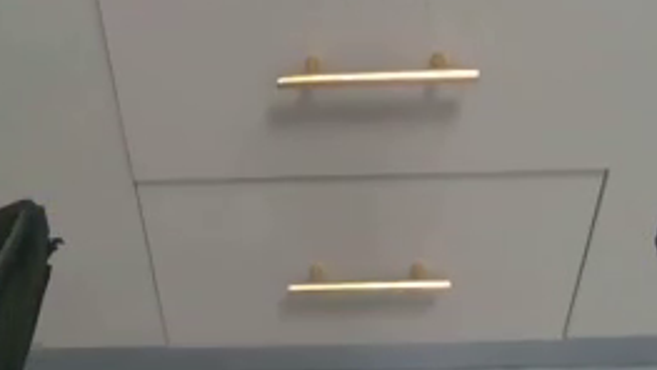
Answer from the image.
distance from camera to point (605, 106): 70.8 cm
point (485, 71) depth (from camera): 68.1 cm
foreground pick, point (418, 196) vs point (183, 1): point (183, 1)
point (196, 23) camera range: 63.7 cm
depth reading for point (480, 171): 74.7 cm
